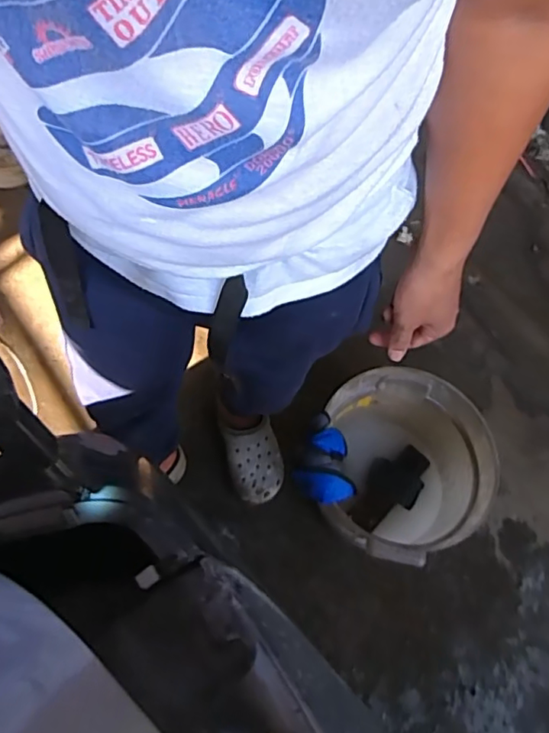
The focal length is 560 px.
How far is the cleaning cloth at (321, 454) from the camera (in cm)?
96.7
